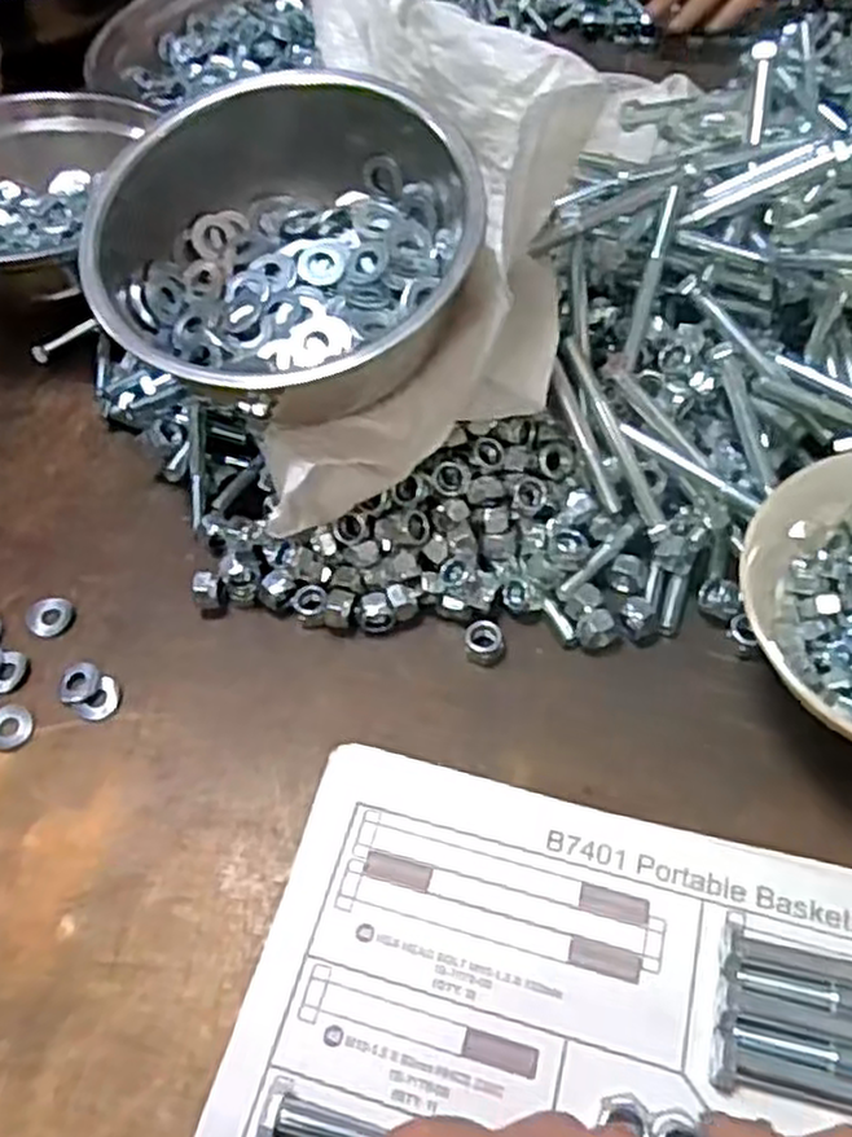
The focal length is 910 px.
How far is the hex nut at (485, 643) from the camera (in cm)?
42.4
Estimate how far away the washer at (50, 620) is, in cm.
44.5
